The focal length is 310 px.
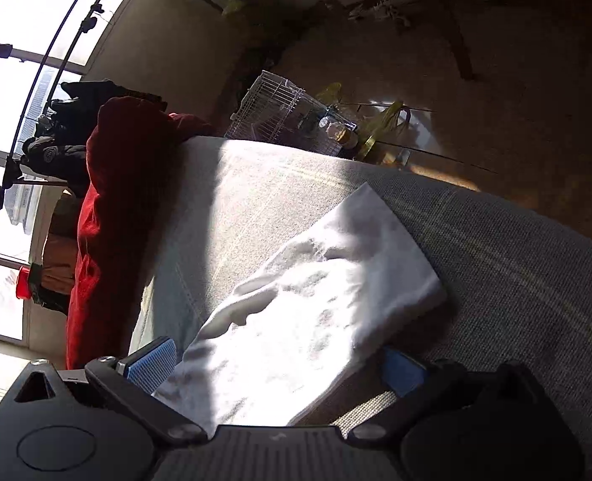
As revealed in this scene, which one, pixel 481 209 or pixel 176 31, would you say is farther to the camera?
pixel 176 31

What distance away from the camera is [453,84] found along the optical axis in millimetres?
731

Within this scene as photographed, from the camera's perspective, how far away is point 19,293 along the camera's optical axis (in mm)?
1340

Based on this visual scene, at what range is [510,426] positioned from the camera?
0.05 metres

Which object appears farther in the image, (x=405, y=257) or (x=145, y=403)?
(x=405, y=257)

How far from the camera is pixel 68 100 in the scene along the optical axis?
1374 mm

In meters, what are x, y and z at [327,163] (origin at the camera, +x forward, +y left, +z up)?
(0.242, -0.025, 0.061)

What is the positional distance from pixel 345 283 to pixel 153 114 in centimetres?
55.9

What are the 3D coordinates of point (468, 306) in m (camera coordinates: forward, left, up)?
(0.124, -0.078, -0.028)

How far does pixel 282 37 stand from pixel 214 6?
1.791 ft

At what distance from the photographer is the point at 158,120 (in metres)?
0.55

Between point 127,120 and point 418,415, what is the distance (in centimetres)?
63.3

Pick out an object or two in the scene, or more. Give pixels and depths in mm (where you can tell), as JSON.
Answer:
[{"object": "white wire cage", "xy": [277, 105]}, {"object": "red pillow", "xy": [111, 232], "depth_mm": 532}, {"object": "shirt", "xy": [309, 298], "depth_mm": 182}]

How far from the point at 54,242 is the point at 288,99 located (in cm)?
150.7

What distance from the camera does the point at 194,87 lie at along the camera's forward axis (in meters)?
2.02

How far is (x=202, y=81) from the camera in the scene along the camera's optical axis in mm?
2037

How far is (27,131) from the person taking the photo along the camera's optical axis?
136.4cm

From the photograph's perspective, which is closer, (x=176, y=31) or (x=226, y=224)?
(x=226, y=224)
